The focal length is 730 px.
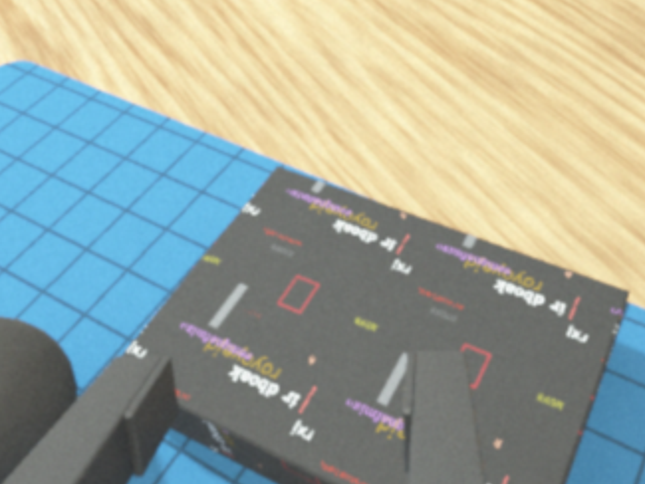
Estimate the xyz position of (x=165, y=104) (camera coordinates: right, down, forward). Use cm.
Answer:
(-7.9, -7.1, 38.3)

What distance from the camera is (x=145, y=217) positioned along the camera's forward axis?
0.337 metres

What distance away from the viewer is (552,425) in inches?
8.47

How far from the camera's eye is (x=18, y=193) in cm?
35.8

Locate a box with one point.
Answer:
(342, 330)

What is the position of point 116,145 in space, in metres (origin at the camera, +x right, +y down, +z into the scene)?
(-0.098, -0.047, 0.368)

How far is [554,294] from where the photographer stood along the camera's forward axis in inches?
9.46

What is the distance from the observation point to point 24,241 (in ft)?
1.116

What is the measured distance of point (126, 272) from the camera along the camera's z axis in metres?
0.321

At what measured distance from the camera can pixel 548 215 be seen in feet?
0.994

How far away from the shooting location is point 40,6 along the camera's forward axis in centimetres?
45.2
